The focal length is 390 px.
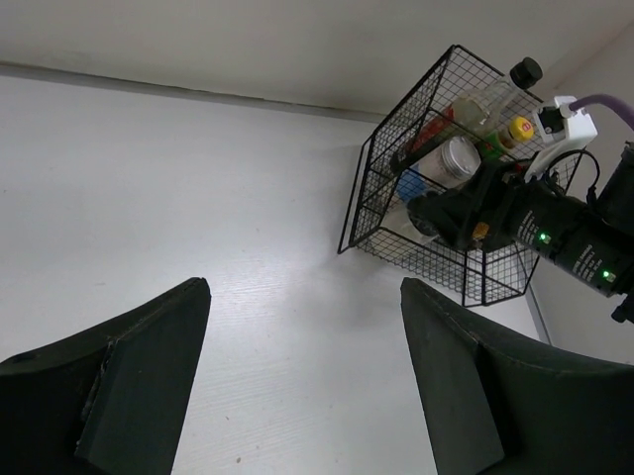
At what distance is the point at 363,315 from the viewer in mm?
566

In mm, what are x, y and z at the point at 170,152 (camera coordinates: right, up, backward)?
(-204, 124, -529)

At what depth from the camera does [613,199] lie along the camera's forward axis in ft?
0.946

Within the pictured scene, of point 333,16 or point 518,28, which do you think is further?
point 518,28

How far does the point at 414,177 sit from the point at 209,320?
0.321 metres

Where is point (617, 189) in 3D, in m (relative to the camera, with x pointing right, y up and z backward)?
(0.222, 0.040, -0.286)

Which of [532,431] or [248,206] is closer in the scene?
[532,431]

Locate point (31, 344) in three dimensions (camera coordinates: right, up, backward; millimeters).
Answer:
(-294, -104, -391)

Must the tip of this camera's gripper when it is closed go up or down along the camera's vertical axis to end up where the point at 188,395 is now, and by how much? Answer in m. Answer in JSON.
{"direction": "down", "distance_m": 0.033}

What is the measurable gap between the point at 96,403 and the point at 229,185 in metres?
0.495

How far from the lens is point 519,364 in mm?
65

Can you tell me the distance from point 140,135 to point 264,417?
1.309 ft

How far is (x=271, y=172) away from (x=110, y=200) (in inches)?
8.80

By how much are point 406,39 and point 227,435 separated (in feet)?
1.944

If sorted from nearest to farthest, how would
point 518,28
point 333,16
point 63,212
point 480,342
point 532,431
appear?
point 532,431, point 480,342, point 63,212, point 333,16, point 518,28

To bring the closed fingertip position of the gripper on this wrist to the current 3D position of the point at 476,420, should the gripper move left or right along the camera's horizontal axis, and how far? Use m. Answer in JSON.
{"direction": "right", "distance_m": 0.038}

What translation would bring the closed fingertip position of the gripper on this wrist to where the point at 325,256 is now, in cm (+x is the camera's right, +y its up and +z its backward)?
(1.4, -0.4, -42.4)

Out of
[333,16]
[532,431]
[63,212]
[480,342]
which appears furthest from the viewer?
[333,16]

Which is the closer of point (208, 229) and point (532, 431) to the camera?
point (532, 431)

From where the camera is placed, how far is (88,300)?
16.76 inches

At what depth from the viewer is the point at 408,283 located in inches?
5.43

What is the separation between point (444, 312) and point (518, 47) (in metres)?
0.711

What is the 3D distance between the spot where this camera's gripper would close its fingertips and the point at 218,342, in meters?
0.355

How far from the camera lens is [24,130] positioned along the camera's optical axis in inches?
18.10

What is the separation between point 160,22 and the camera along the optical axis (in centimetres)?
47.1

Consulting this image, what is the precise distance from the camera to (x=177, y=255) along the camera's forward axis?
0.484 meters

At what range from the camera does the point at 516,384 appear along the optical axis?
0.208 feet
